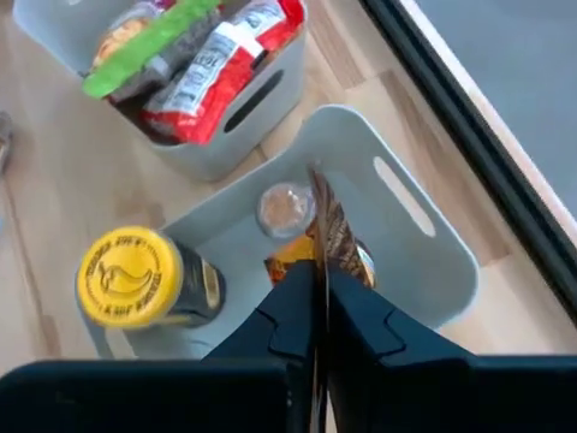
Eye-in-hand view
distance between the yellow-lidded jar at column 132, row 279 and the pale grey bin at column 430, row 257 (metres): 0.166
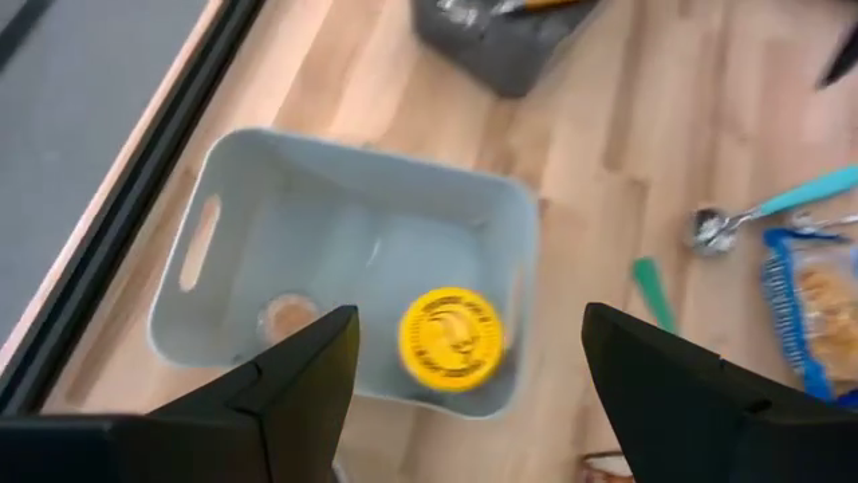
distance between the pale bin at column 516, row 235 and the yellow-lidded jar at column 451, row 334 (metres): 0.099
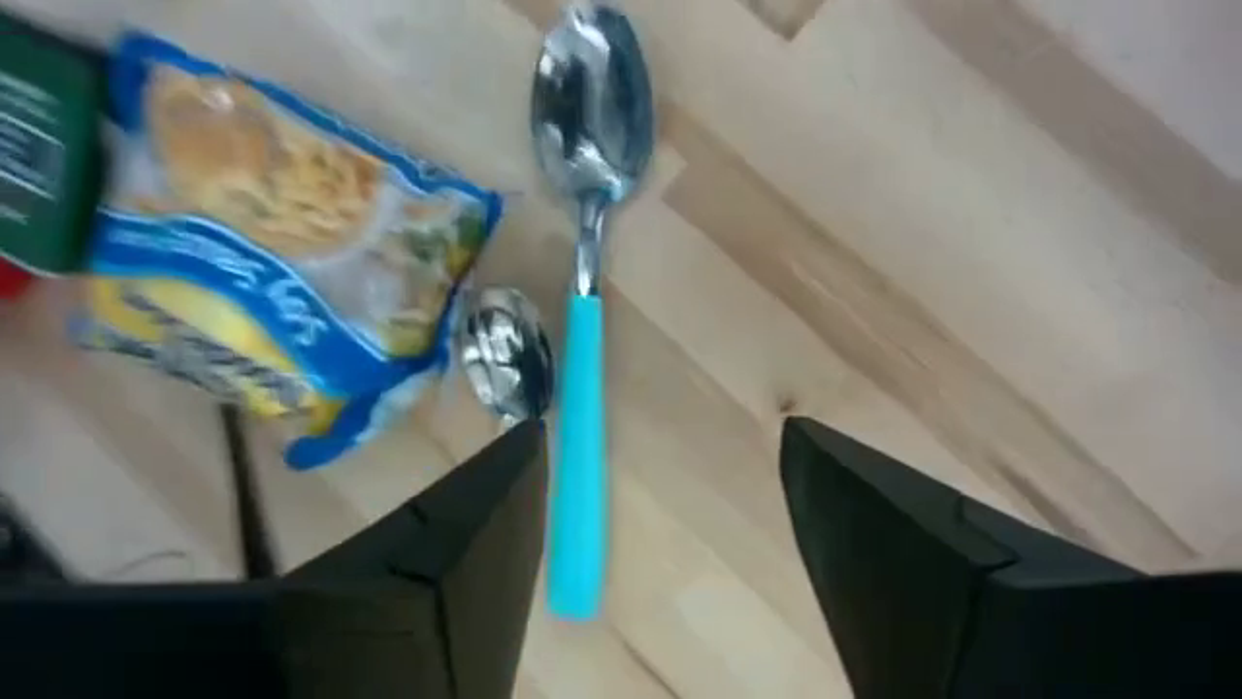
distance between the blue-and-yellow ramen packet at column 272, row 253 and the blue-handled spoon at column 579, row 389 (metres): 0.097
